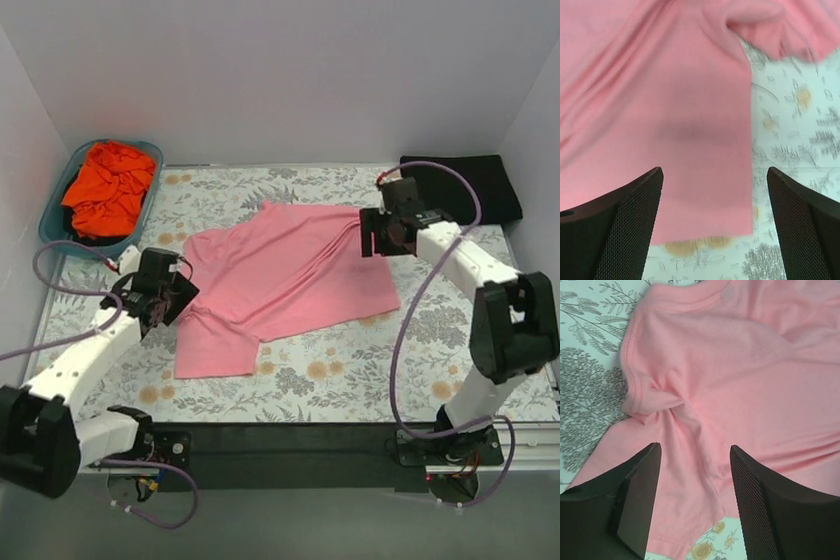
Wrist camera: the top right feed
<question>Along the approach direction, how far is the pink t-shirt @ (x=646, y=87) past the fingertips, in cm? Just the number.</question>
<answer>10.1</answer>
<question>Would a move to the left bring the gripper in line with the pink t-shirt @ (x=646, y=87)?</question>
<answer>Yes</answer>
